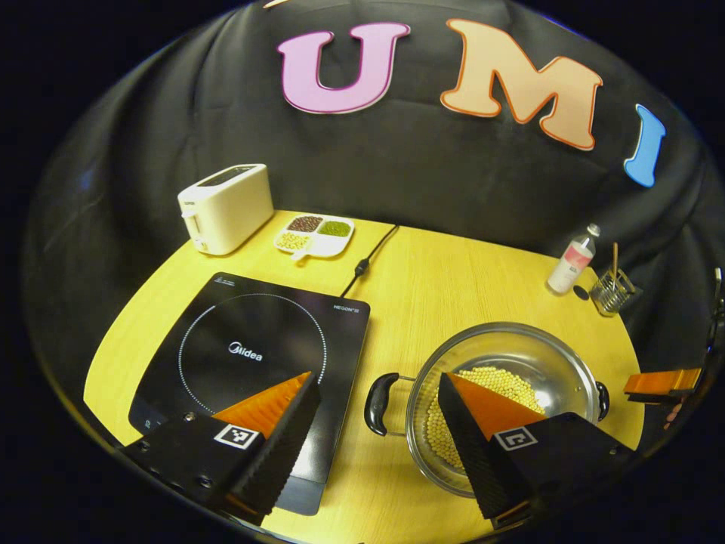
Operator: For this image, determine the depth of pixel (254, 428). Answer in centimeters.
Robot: 7.6 centimeters
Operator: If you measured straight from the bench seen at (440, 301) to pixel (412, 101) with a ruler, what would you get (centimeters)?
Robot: 43.6 centimeters
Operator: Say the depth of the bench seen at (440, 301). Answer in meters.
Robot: 0.384 meters
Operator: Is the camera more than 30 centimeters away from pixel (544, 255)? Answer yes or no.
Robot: yes
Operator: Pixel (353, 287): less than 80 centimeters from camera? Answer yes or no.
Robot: yes
